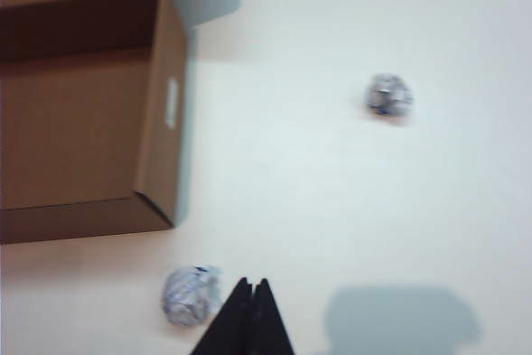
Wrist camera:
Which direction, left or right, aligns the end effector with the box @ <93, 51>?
left
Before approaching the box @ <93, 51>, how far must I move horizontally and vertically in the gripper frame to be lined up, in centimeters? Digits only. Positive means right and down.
[-19, 5]
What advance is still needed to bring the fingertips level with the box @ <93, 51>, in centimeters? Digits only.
31
